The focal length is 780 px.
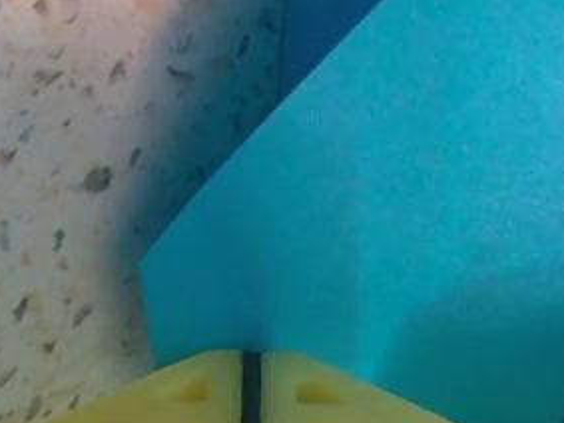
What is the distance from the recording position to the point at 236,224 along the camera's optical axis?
0.284ft

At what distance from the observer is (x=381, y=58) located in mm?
80

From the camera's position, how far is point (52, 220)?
8.4 cm

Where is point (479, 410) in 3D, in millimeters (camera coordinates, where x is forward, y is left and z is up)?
(99, -24, -24)

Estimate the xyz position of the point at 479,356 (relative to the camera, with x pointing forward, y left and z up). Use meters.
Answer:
(0.097, -0.023, -0.017)

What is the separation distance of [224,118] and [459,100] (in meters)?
0.031

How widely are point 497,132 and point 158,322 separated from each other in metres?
0.043

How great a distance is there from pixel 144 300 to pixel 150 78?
0.025 meters

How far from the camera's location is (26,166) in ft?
0.260

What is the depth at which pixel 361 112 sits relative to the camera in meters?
0.083

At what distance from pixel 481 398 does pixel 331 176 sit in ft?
0.115

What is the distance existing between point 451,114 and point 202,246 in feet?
0.101

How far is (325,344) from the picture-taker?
95 millimetres

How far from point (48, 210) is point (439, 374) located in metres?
0.051

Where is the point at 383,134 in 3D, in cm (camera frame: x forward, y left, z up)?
(8.4, -1.1, 0.8)

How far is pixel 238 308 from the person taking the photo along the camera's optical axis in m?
0.091

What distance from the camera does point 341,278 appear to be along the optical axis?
91 mm

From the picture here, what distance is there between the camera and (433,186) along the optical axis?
8.7cm
